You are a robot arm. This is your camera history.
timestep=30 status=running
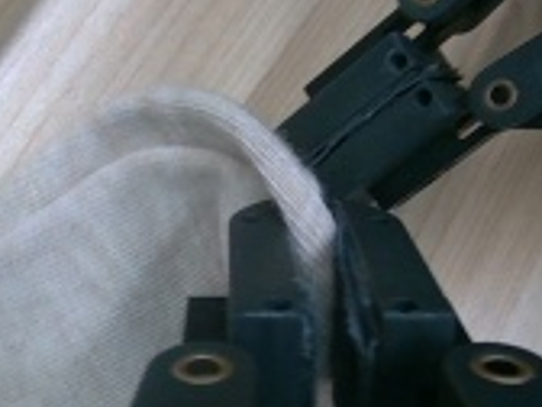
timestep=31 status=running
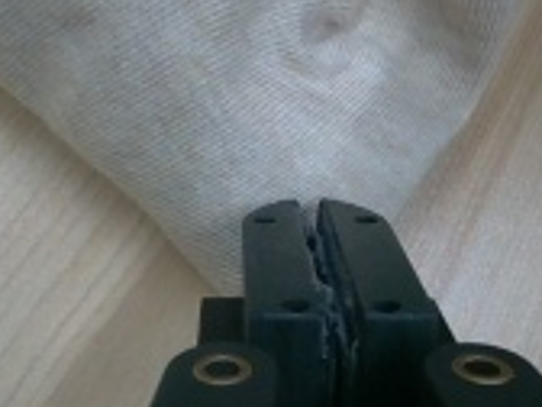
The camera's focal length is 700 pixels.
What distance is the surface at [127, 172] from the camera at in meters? Roughly 0.115 metres
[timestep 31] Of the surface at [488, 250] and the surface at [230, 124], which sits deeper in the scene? The surface at [488, 250]
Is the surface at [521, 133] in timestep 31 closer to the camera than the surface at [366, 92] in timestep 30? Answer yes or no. No
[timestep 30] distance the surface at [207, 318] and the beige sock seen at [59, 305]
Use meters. Roughly 0.040 metres
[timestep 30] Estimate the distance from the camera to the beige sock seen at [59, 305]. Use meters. Roughly 0.117 metres
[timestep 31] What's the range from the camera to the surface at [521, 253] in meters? Roughly 0.135 metres
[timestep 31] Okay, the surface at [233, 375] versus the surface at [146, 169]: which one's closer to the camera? The surface at [233, 375]
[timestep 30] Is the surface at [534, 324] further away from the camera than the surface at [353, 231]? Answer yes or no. Yes
